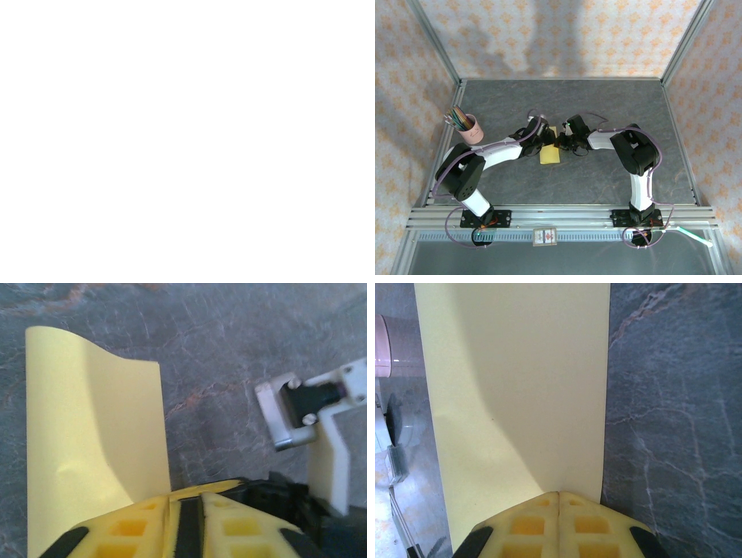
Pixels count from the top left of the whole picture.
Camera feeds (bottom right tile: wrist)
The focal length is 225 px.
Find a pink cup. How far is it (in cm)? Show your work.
Pixel: (382, 347)
Edges: (383, 318), (383, 376)
Span in the image = 376 − 318 = 58 px
Actual span ≈ 8.3 cm
Depth = focal length × actual span / span in the image = 225 × 8.3 / 58 = 32.2 cm
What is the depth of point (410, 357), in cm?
24.5
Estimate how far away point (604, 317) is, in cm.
6.9
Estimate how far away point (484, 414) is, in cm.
12.2
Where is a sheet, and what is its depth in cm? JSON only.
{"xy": [518, 386], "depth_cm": 10.0}
